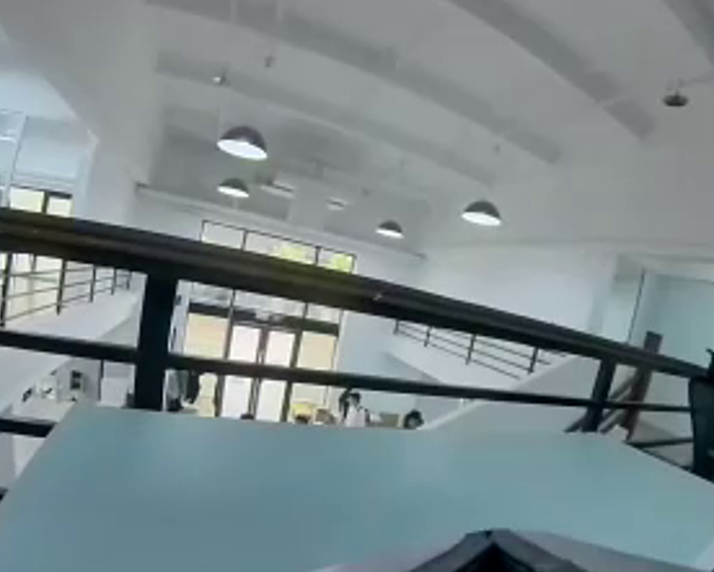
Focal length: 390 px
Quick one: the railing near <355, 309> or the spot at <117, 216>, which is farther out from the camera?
the spot at <117, 216>

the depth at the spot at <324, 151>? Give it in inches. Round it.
239 inches

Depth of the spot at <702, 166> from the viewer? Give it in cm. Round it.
325 centimeters

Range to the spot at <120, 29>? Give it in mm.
3577 millimeters

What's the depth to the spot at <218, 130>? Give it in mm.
5967 millimeters

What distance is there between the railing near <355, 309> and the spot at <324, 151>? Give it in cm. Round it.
564 centimeters

